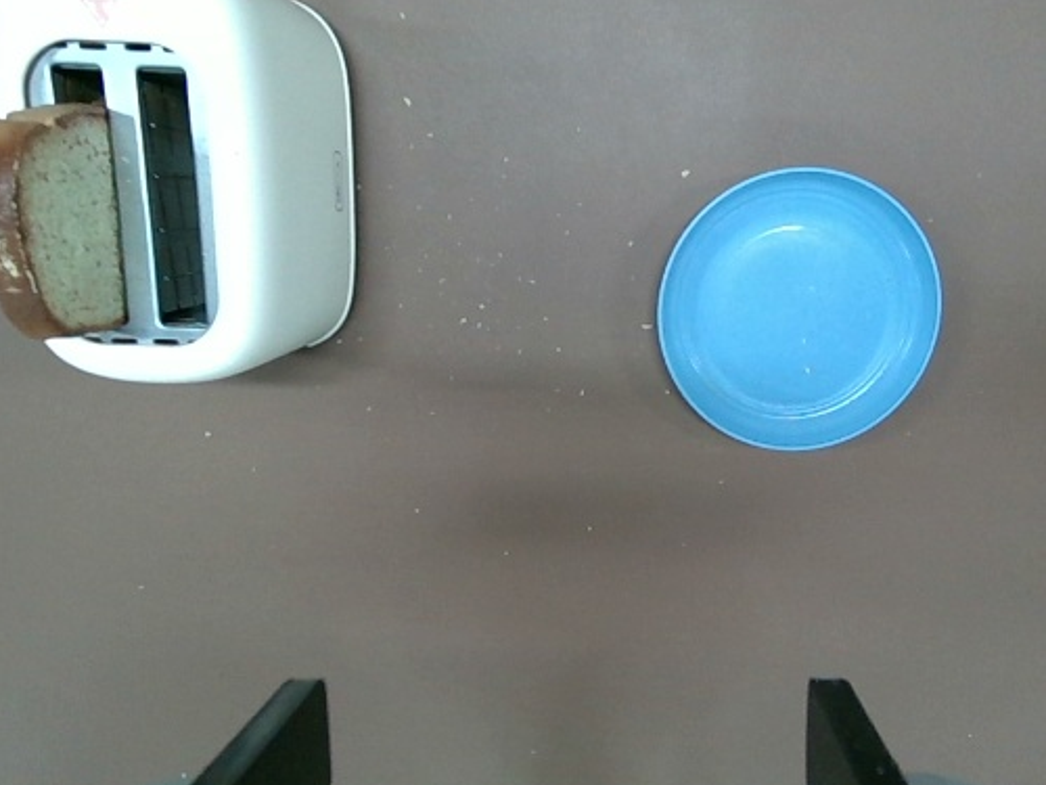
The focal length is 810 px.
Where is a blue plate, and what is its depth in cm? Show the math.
Pixel: (798, 308)
Opposite edges: (800, 168), (800, 449)
Apparent size = 449 - 168 = 281 px
Actual size: about 19.7 cm
Distance = focal length * actual size / apparent size = 810 * 19.7 / 281 = 56.8 cm
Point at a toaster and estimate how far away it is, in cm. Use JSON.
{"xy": [218, 76], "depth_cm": 39.7}
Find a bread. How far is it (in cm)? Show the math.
Pixel: (40, 162)
Opposite edges: (33, 109), (58, 334)
Apparent size = sqrt((58 - 33)^2 + (334 - 109)^2) = 226 px
Actual size: about 10.0 cm
Distance = focal length * actual size / apparent size = 810 * 10.0 / 226 = 35.8 cm
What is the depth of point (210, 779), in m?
0.12
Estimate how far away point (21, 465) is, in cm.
61.2
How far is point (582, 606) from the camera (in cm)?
64.1
